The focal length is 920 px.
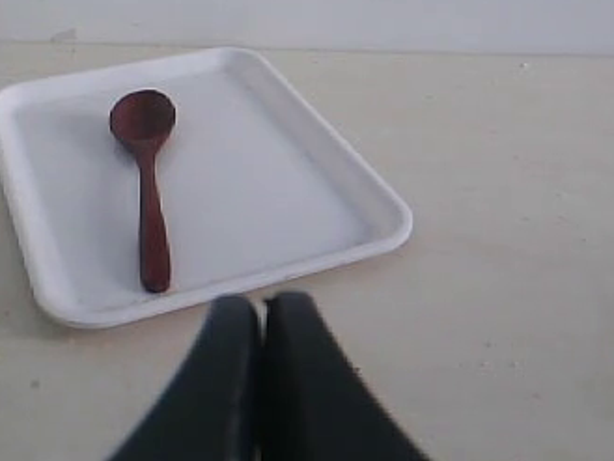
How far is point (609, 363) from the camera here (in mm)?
422

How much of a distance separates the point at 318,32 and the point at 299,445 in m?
0.617

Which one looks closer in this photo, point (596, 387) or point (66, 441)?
point (66, 441)

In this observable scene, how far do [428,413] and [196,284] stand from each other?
0.129 metres

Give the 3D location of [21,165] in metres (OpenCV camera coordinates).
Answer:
(-0.169, -0.038, 0.538)

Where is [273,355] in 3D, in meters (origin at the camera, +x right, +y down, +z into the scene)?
(-0.004, 0.013, 0.100)

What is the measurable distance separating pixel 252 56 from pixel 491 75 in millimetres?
171

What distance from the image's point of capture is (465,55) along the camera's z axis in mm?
681

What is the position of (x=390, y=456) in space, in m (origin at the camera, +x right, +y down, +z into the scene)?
(0.007, 0.019, 0.083)

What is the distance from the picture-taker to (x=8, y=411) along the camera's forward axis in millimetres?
391

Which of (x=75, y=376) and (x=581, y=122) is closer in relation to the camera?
(x=75, y=376)

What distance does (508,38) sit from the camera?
67.4 centimetres

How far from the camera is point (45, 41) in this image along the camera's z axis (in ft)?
2.273

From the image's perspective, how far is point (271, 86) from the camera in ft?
2.026

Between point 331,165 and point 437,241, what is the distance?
87mm

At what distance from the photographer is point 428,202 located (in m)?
0.521

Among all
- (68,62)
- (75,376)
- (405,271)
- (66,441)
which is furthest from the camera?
(68,62)

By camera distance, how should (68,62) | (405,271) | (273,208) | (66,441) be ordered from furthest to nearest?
1. (68,62)
2. (273,208)
3. (405,271)
4. (66,441)

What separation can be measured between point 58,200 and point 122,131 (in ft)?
0.215

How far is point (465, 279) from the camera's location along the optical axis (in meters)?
0.467

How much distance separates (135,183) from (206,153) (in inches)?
2.03

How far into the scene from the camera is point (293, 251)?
48.1 centimetres

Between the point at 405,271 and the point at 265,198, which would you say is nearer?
the point at 405,271
